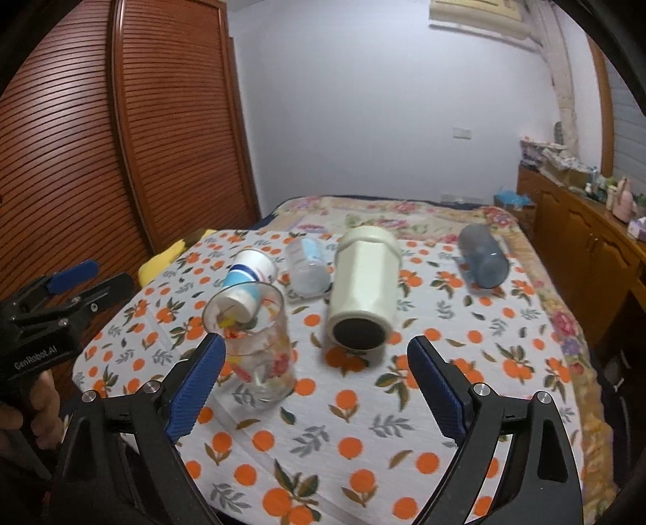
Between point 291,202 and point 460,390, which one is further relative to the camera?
point 291,202

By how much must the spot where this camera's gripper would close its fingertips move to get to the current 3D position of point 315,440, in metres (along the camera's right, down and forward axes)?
(-0.002, 0.114, 0.051)

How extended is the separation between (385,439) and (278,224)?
3.659 feet

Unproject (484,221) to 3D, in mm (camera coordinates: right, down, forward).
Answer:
(892, -249, 1086)

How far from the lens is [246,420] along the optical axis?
0.653ft

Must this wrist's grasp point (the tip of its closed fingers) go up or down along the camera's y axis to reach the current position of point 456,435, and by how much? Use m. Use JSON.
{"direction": "down", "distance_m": 0.017}

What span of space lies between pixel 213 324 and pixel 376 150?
212.2 centimetres

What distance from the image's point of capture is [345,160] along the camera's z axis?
2.053m

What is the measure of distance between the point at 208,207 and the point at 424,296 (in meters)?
1.056

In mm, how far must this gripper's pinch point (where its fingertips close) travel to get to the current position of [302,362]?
144

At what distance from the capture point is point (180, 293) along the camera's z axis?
1.242 ft

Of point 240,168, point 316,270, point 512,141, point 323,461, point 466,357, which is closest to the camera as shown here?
point 323,461

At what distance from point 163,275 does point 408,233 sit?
97.0 centimetres

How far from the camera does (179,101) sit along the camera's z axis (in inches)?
29.97

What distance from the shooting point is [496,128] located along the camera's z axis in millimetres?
1450

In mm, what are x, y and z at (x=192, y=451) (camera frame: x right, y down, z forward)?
(-117, 173, 165)

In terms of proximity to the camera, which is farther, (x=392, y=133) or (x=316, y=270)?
(x=392, y=133)

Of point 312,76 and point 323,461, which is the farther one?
point 312,76

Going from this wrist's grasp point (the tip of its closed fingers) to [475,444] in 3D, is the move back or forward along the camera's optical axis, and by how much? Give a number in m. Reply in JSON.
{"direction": "back", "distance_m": 0.085}

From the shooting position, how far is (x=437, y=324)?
10.91 inches

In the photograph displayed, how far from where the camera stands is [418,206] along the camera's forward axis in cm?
132.8

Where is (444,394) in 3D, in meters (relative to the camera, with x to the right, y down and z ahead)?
(0.046, 0.045, 0.072)

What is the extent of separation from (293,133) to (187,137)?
1374 mm

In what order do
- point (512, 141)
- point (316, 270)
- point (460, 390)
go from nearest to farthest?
point (460, 390)
point (316, 270)
point (512, 141)

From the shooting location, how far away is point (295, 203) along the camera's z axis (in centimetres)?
146.8

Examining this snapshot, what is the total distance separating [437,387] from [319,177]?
7.601ft

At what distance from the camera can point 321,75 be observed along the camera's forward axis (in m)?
1.648
